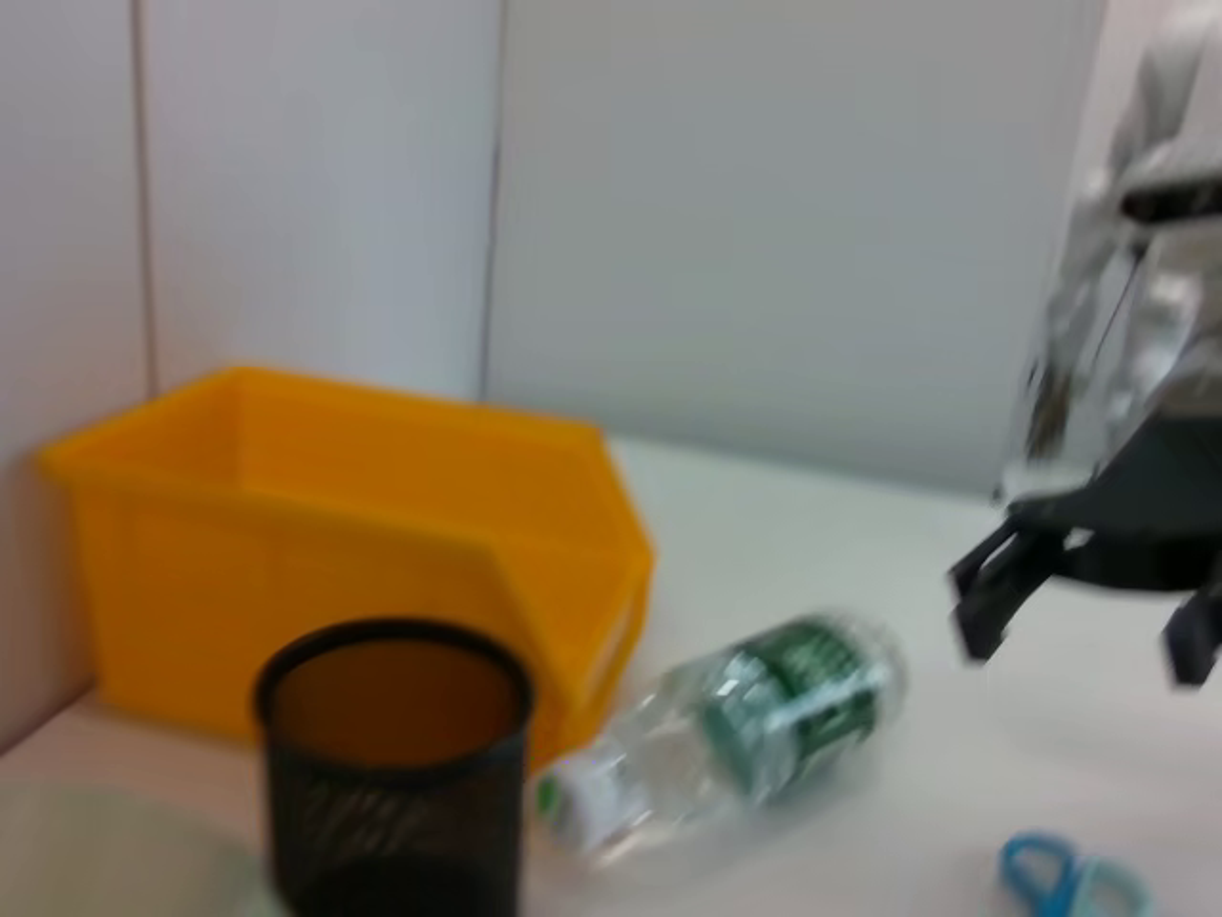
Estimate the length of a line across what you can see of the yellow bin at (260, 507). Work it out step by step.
Real span ≈ 24.3 cm
Opposite edges: (75, 525), (642, 618)
Apparent span = √((642 − 75)² + (618 − 525)²) = 575 px
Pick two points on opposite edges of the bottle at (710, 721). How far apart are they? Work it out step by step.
Real span ≈ 5.8 cm
Opposite edges: (688, 664), (746, 808)
Apparent span = √((746 − 688)² + (808 − 664)²) = 155 px
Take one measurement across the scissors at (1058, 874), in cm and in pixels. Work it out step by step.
Real span ≈ 5.1 cm
Opposite edges: (1001, 874), (1135, 874)
Apparent span = 1135 − 1001 = 134 px
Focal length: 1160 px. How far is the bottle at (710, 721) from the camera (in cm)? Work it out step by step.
Depth = focal length × real span ÷ apparent span = 1160 × 5.8 ÷ 155 = 43.4 cm
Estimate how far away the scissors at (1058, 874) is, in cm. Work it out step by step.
Depth = focal length × real span ÷ apparent span = 1160 × 5.1 ÷ 134 = 44.1 cm
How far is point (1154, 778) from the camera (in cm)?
51.5
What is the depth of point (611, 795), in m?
0.409
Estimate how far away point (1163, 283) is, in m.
1.749
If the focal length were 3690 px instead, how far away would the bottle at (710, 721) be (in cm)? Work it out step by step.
Depth = focal length × real span ÷ apparent span = 3690 × 5.8 ÷ 155 = 138.1 cm
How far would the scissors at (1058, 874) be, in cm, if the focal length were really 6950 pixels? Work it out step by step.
Depth = focal length × real span ÷ apparent span = 6950 × 5.1 ÷ 134 = 264.5 cm
